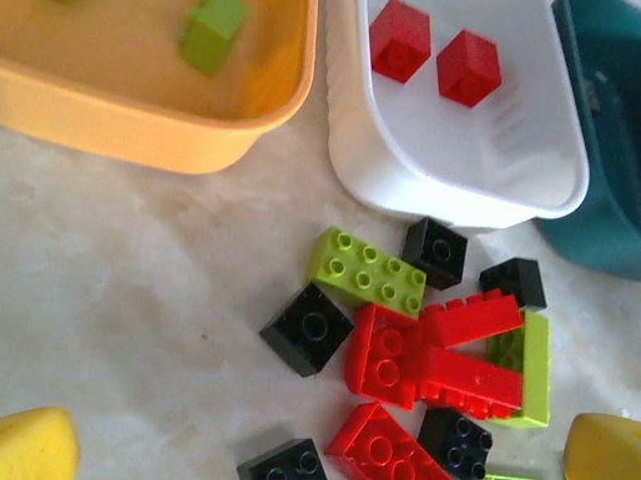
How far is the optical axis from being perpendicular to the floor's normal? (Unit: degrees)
56
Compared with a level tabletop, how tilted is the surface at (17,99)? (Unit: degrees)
78
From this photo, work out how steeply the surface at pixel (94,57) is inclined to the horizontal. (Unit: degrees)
1
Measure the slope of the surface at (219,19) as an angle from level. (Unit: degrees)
3
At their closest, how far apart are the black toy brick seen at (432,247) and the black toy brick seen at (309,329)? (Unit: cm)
5.9
